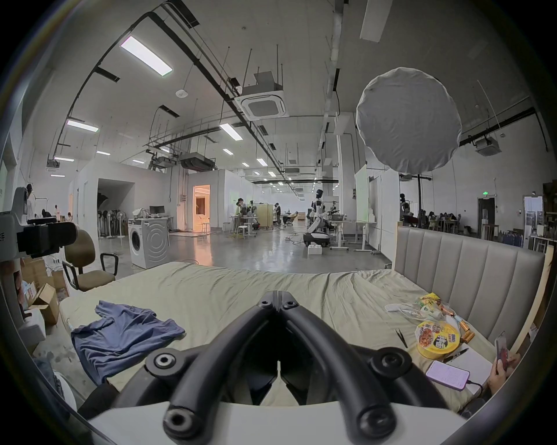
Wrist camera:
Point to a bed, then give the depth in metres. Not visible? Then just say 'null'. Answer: [211, 288], 0.9 metres
